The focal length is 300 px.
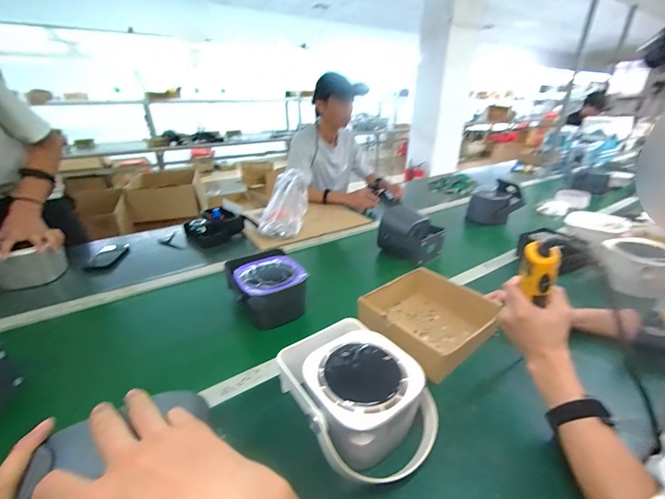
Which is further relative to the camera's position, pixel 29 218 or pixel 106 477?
pixel 29 218

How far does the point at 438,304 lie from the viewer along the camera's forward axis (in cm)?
69.2

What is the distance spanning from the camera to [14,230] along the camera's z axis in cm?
78.4

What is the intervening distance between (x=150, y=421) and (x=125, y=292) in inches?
27.10

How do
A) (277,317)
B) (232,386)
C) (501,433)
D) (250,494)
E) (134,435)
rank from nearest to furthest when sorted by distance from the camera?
(250,494)
(134,435)
(501,433)
(232,386)
(277,317)

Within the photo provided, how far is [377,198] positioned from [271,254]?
0.66 m

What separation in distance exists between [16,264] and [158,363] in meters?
0.50

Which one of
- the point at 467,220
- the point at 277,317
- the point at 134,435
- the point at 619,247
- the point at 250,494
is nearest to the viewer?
the point at 250,494

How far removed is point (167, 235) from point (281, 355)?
80.2cm

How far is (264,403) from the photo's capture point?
0.49m

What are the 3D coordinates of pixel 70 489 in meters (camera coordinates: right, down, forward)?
(-0.157, 0.143, 0.182)

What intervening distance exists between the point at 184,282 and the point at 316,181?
89.0 cm

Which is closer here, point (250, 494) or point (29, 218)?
point (250, 494)

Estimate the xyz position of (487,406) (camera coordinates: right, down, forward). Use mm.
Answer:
(236, 239, 465)

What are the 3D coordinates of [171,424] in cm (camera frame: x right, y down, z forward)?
(-11.7, 12.7, 22.1)

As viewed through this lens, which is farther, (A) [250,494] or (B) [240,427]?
(B) [240,427]

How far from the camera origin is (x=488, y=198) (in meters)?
1.17

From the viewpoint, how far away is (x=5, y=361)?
486mm

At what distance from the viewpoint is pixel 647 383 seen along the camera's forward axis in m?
0.49

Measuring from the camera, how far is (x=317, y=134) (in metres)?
1.42

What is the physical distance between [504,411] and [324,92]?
4.183 ft

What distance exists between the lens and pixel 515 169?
6.289 ft

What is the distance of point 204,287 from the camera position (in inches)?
30.02
